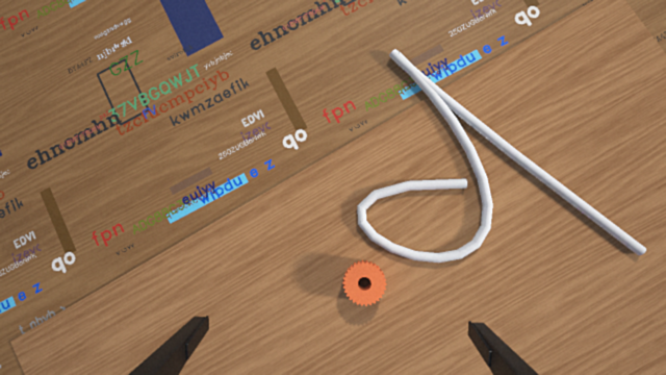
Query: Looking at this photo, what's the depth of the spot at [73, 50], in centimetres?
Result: Roughly 25.3 cm.
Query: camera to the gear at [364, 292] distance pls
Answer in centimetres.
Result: Maybe 21.0 cm.
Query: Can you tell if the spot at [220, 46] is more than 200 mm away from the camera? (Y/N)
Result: Y
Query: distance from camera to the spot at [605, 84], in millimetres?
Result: Maybe 227 mm.
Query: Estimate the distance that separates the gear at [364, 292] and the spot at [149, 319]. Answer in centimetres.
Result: approx 12.7 cm
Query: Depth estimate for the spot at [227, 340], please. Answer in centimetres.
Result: Depth: 22.5 cm.
